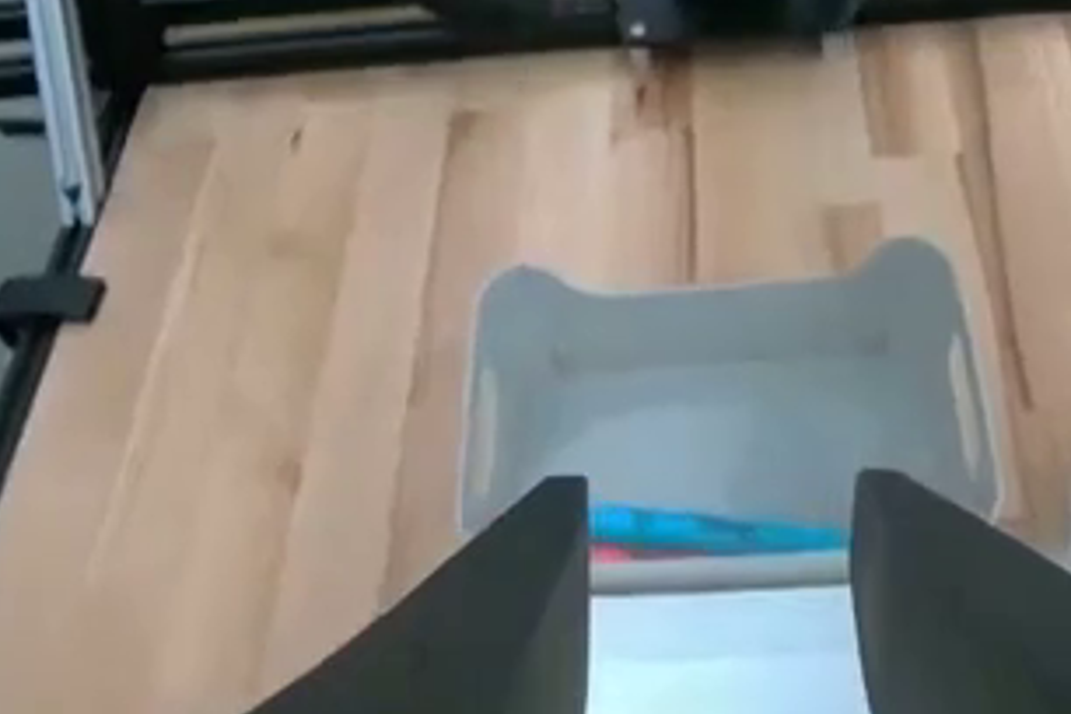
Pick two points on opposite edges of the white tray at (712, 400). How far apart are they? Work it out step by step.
Physical size ≈ 20.1 cm
Edge pixels: (466, 414), (982, 376)
Size in the image = √((982 - 466)² + (414 - 376)²) = 517 px
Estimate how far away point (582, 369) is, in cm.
52.8
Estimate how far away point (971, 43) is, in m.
0.64
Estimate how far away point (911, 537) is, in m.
0.09
